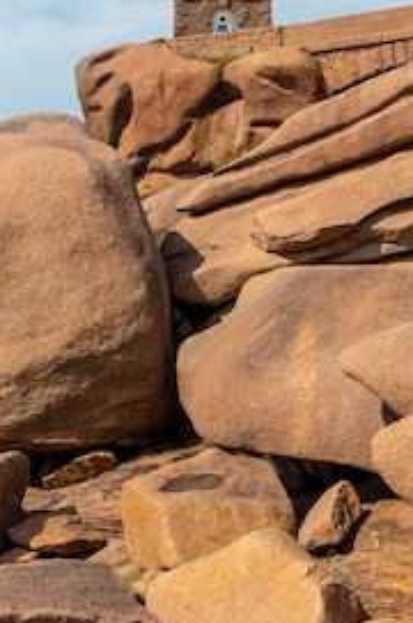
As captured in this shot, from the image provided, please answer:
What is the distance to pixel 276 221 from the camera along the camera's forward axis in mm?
9501

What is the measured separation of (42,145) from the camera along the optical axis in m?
9.10

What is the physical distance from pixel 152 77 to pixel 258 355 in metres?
14.1

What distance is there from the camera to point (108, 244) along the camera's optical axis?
852 cm

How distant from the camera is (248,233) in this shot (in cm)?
1010

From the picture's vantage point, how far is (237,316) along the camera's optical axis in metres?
8.29

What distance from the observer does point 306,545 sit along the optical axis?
631cm

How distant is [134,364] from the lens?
8.57 m

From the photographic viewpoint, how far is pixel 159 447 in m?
9.01

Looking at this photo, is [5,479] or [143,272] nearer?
[5,479]

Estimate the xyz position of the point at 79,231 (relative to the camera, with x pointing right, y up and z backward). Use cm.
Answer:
(-111, 71, -849)

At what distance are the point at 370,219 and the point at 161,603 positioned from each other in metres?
4.78

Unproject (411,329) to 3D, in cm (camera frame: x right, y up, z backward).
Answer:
(128, -11, -607)

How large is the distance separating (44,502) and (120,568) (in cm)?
172

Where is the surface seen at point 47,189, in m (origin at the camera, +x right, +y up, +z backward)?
(-1.42, 1.09, -8.60)

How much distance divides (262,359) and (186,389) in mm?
1109

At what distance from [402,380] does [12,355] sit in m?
3.89

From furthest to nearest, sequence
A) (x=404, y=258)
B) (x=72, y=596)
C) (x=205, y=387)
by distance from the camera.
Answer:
(x=404, y=258) → (x=205, y=387) → (x=72, y=596)

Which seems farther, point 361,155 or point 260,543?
point 361,155

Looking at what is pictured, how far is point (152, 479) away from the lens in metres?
7.22

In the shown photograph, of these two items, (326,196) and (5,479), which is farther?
(326,196)

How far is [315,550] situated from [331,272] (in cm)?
236

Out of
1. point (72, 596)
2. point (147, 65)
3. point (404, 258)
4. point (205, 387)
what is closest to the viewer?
point (72, 596)
